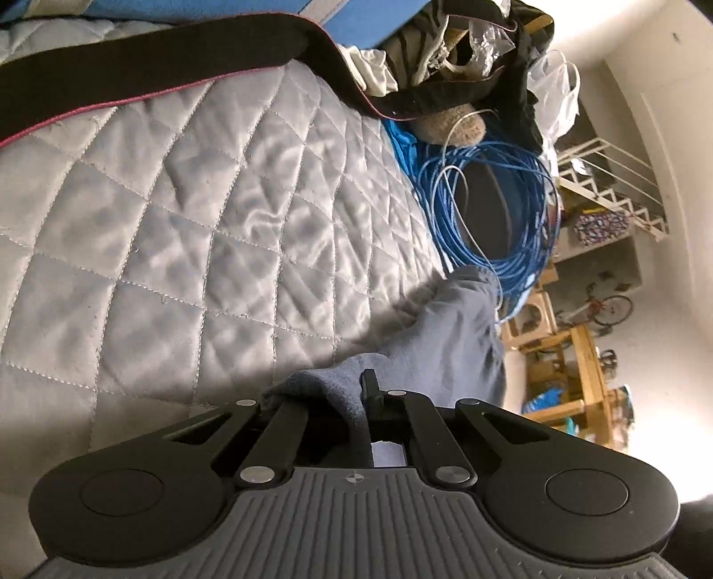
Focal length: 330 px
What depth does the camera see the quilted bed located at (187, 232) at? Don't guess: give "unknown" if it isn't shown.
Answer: 146 mm
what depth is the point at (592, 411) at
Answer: 1810 mm
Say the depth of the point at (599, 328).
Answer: 2855 mm
